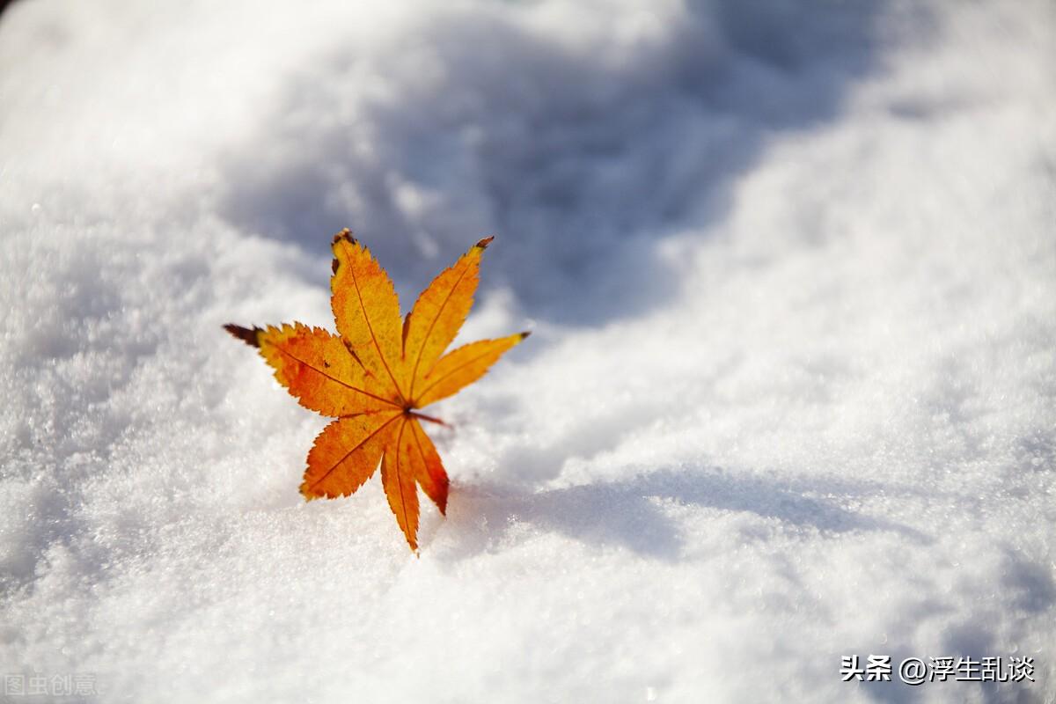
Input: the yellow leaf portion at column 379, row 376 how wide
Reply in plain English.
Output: Width-wise, the yellow leaf portion at column 379, row 376 comes in at 0.058 metres.
